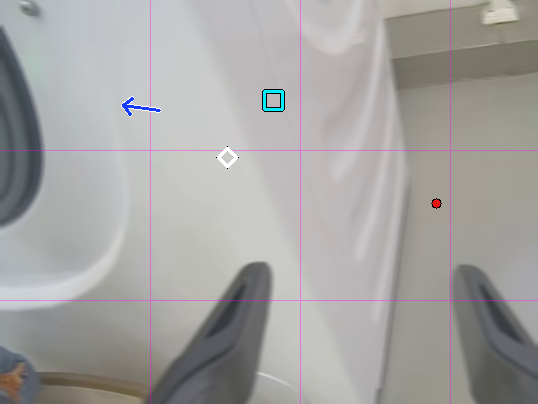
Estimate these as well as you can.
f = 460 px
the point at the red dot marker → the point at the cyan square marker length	0.38 m
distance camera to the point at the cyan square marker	0.22 m
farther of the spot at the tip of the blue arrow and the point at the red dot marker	The point at the red dot marker
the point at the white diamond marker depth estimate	0.21 m
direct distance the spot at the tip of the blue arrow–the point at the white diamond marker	0.05 m
